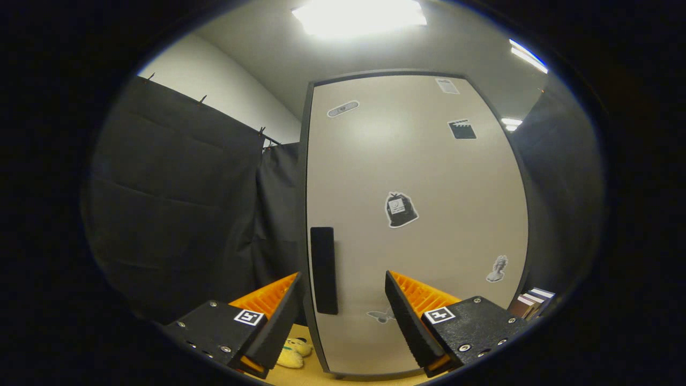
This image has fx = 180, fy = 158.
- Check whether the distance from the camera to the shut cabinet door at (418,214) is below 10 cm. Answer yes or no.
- no
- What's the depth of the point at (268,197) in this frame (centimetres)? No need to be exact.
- The depth is 92 cm.
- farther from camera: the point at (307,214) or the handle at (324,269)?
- That's the point at (307,214).
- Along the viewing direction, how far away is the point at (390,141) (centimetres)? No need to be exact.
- I'd estimate 24 cm.
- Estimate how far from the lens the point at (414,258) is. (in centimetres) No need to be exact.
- The point at (414,258) sits about 20 cm away.
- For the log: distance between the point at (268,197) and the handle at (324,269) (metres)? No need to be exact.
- Somewhere around 0.82 m.
